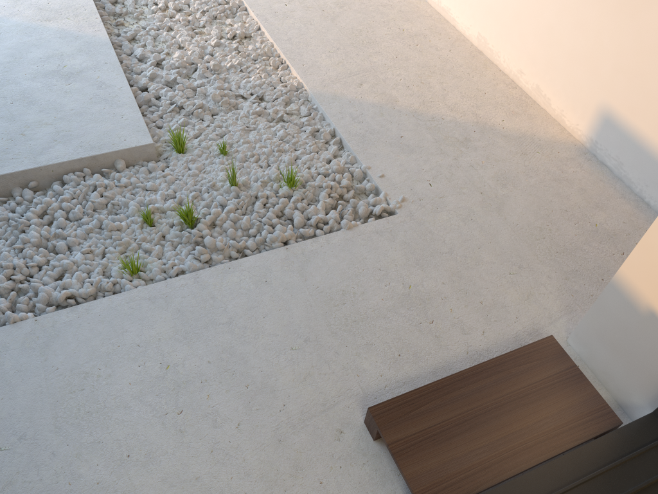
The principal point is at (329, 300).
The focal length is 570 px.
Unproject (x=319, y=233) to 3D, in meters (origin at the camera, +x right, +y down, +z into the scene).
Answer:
(-0.04, -0.27, 2.28)

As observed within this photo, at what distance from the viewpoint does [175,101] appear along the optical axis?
8.89 ft

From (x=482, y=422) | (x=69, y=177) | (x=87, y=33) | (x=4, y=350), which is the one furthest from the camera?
(x=87, y=33)

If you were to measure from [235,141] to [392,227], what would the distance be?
0.86 m

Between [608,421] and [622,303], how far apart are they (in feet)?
1.19

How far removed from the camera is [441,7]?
341 cm

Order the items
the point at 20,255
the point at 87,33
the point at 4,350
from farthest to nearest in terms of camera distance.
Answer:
the point at 87,33 → the point at 20,255 → the point at 4,350

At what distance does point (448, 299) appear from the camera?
2.10 metres

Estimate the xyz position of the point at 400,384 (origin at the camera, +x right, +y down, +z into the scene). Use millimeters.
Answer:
(236, 278, 1871)

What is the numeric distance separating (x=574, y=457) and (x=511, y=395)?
249mm

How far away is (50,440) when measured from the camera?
1674mm

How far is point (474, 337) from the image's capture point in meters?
2.01

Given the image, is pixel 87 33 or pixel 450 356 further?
pixel 87 33

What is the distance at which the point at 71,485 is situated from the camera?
1599mm

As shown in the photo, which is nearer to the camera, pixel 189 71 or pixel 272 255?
pixel 272 255

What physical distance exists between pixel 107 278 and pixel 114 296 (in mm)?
150

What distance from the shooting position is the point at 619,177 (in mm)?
2607

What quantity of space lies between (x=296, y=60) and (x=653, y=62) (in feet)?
5.52

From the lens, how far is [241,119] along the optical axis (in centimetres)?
270

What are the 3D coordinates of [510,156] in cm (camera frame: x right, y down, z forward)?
(85, -67, 264)

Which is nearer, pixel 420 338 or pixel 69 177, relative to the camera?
pixel 420 338

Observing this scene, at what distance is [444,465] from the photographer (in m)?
1.61

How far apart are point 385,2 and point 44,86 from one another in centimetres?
205
